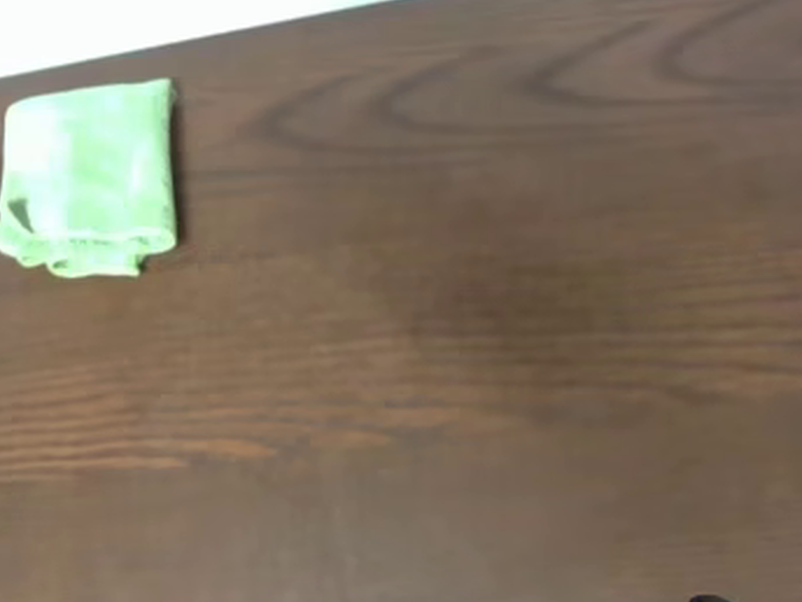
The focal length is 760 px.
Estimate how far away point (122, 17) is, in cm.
62.1
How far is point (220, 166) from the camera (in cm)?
57.0
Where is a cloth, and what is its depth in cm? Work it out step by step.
Position in the image: (85, 187)
Opposite edges: (3, 182), (171, 176)
Size in pixels = √((171 − 3)² + (182 − 176)²) = 168 px
Actual size ≈ 12.3 cm
Distance from the camera = focal length × actual size / size in pixels = 760 × 12.3 / 168 = 55.6 cm
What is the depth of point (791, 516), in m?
0.421
